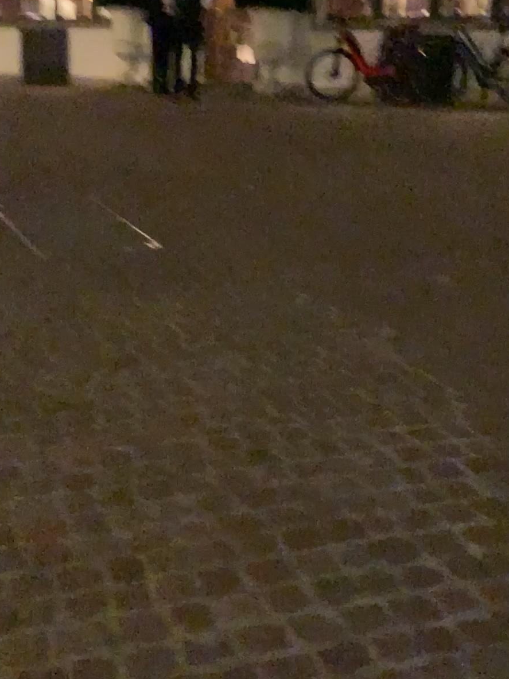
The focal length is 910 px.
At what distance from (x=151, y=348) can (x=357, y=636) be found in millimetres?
1697

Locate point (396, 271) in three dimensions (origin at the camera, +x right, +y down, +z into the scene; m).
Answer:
(0.69, -0.33, 4.41)

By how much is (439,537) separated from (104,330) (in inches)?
67.5

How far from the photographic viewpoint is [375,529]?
7.46 ft

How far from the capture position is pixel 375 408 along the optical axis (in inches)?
116

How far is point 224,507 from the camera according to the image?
2356 millimetres

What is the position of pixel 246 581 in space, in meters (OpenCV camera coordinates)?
(-0.02, 0.55, 2.06)

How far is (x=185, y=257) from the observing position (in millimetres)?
4461

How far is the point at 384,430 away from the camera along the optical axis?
2.79 meters

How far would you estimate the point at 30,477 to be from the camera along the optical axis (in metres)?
2.46

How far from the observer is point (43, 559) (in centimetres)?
211

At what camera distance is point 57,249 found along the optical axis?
14.7 feet

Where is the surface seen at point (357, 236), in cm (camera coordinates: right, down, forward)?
(57, -56, 501)

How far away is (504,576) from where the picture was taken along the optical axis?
6.91 feet
